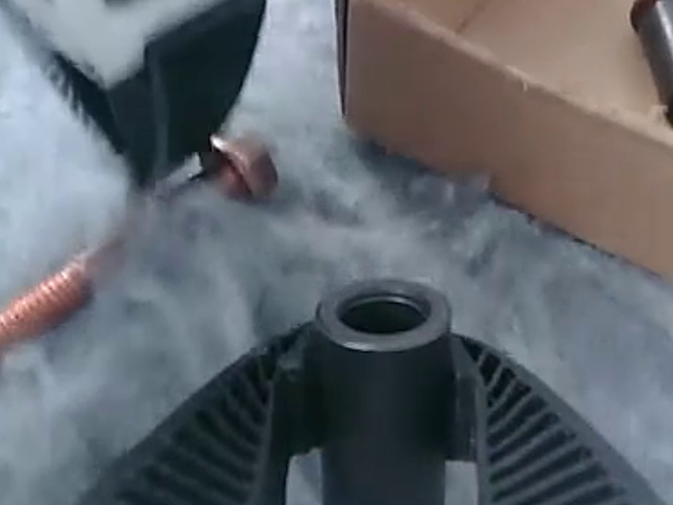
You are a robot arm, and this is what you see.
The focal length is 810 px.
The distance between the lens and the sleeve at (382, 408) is 11 cm.
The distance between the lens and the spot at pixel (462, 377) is 11 cm.
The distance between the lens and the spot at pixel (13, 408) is 16 cm.
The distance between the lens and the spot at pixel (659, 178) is 15 cm.
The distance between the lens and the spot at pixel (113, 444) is 15 cm.
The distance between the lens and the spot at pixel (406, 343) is 11 cm.
